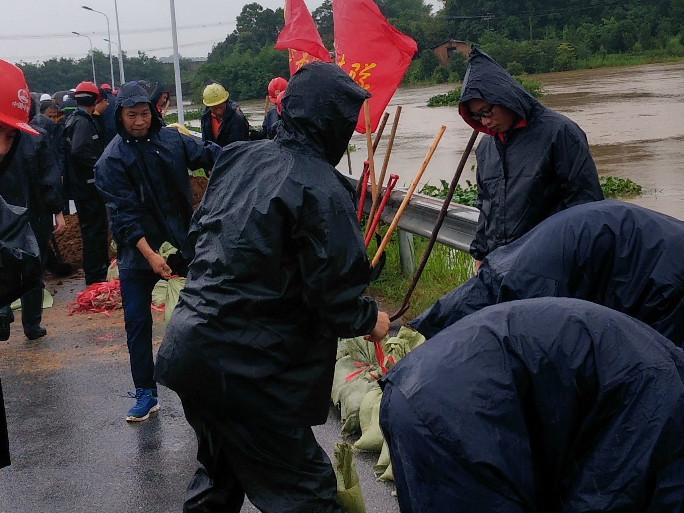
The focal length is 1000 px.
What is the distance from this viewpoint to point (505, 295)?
2.93 metres

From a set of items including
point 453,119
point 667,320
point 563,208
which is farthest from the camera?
point 453,119

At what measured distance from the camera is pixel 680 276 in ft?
9.81

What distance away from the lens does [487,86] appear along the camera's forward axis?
14.6 ft

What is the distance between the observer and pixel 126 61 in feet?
252

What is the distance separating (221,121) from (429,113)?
1056 inches

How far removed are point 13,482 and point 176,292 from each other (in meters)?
1.85

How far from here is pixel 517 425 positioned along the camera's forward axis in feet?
6.53

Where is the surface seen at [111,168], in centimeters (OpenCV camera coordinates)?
(-125, -49, 556)

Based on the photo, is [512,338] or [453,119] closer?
[512,338]

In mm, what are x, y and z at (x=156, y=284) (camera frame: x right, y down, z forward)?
(-1115, 154, 6266)

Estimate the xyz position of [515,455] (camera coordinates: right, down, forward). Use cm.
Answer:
(34, 38, 199)

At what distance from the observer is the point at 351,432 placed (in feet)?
16.4

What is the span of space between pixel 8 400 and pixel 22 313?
1.61m

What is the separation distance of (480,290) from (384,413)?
106cm

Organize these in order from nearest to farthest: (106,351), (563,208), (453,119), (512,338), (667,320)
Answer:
(512,338) → (667,320) → (563,208) → (106,351) → (453,119)

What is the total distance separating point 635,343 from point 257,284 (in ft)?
4.15

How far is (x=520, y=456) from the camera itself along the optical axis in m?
1.99

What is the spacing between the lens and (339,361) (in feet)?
18.0

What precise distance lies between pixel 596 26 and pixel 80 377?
59547 mm

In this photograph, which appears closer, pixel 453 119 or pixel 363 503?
pixel 363 503

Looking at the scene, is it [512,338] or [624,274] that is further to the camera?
[624,274]

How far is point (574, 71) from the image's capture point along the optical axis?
53.8 metres
